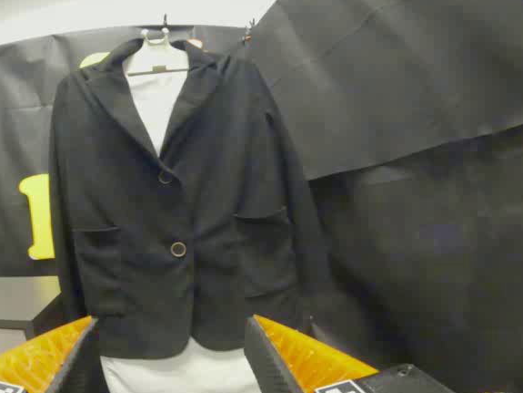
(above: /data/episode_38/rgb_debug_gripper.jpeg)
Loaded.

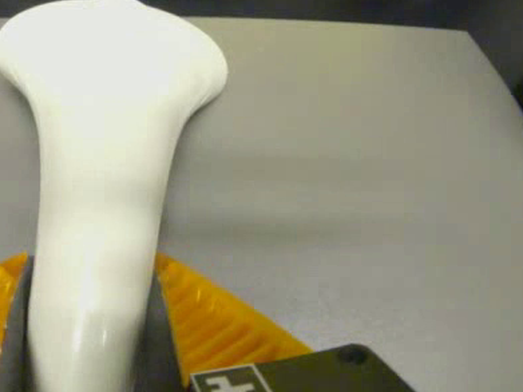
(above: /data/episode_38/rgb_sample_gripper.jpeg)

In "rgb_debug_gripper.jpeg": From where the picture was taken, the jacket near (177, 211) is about 42.8 cm away.
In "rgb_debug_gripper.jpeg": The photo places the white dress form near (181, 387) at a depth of 34.0 cm.
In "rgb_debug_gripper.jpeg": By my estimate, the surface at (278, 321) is 42.0 cm from the camera.
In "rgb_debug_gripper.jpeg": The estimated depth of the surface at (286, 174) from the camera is 51.3 cm.
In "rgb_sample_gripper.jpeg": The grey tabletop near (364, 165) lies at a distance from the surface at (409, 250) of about 5.6 cm.
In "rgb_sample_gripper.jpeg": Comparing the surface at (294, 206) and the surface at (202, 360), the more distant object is the surface at (294, 206).
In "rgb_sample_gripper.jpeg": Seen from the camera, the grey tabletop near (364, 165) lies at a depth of 21.8 cm.
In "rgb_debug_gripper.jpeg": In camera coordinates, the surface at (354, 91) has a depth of 65.2 cm.
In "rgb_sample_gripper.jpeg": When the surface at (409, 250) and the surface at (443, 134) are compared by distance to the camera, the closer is the surface at (409, 250).
